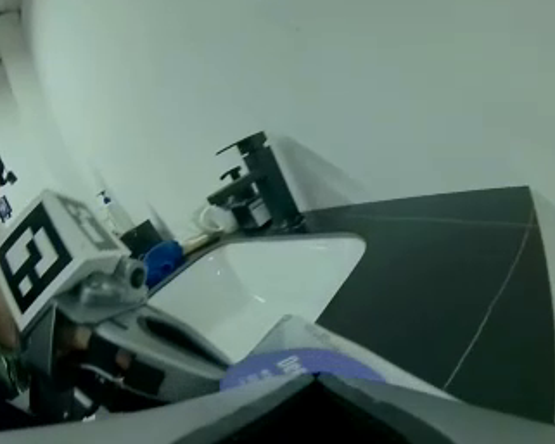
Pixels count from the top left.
What's the range from the camera to the point at (203, 327), in mm? -> 538
Give the depth of the point at (464, 370) relative to the camera. Measure in mm. -> 115
In terms of distance from the camera, does the point at (125, 356) exceed the point at (445, 194)? Return a boolean. -> false
Estimate the camera's range to the point at (109, 393). Measure in mm. -> 136
